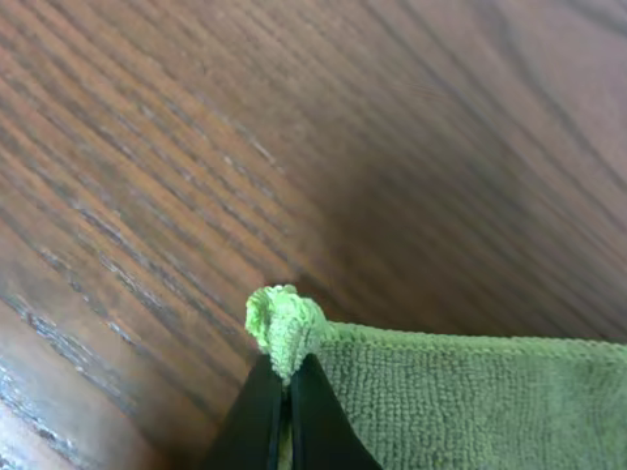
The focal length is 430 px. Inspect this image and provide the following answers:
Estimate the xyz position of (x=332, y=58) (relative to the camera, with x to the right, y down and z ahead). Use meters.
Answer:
(0.005, -0.052, 0.125)

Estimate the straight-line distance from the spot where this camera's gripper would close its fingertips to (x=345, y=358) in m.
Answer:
0.019

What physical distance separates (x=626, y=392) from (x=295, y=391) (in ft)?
0.363

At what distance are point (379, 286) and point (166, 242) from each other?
5.6 centimetres

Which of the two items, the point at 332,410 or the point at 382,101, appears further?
the point at 382,101

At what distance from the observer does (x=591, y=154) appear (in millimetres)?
151

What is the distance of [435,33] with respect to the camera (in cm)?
14.1

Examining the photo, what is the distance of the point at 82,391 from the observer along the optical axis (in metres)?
0.085

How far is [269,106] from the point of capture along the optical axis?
11.4 centimetres

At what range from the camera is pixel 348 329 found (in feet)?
0.352

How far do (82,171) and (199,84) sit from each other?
0.122 feet

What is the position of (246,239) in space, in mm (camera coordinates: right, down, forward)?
(-17, 1, 104)

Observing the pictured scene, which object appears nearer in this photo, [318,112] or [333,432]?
[333,432]

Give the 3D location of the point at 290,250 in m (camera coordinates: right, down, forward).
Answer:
(-0.006, 0.004, 0.107)

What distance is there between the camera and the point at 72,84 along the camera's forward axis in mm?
98

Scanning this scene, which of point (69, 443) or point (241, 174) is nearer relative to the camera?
point (69, 443)

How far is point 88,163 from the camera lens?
0.095 meters

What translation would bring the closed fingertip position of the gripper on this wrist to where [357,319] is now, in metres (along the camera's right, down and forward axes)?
(0.018, -0.013, 0.015)

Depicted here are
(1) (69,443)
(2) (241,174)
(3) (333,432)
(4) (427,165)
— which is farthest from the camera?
(4) (427,165)

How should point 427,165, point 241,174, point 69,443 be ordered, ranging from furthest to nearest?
1. point 427,165
2. point 241,174
3. point 69,443

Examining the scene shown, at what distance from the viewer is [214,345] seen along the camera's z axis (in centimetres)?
9.6

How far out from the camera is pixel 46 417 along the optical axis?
0.082m

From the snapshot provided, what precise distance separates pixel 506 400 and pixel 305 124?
92 mm

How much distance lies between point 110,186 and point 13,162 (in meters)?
0.021

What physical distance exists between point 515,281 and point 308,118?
77 millimetres

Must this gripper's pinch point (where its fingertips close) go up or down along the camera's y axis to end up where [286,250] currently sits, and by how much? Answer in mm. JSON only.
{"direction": "up", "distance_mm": 31}

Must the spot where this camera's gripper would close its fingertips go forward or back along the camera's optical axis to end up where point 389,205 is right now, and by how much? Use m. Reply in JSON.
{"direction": "forward", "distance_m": 0.026}
